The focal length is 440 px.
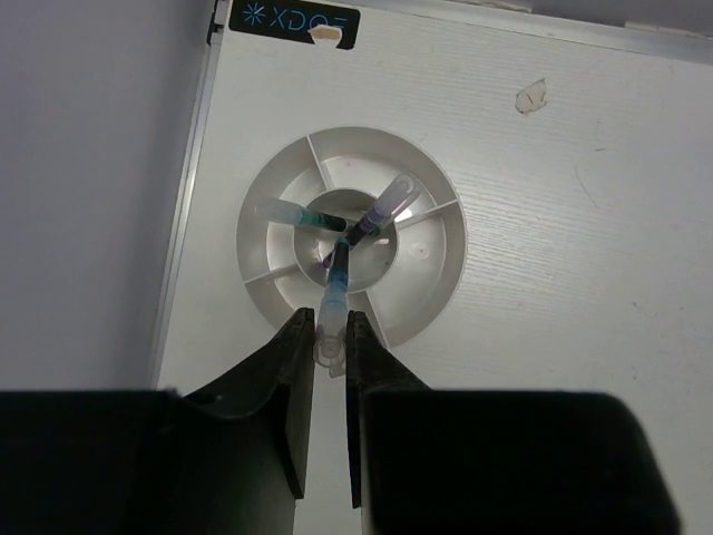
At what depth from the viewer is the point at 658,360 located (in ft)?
1.17

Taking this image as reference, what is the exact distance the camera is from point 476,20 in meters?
0.36

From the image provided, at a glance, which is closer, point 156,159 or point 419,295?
point 419,295

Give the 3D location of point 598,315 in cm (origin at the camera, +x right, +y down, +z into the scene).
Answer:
(20.7, 3.7, 35.8)

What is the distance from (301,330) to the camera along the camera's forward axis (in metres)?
0.12

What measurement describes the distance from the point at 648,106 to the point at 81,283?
46.4 cm

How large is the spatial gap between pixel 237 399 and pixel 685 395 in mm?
415

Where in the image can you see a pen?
(334, 299)

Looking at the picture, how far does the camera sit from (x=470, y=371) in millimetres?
367

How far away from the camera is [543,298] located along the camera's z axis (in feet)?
1.19

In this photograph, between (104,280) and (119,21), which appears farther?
(104,280)

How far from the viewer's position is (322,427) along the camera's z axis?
378 mm

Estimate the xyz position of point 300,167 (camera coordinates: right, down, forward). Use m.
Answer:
(-0.032, -0.069, 0.293)

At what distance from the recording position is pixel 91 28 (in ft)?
0.93

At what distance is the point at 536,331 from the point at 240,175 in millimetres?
284

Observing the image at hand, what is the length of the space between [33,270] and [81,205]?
56mm

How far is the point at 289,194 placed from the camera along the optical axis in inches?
12.03

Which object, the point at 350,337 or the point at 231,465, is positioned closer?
the point at 231,465
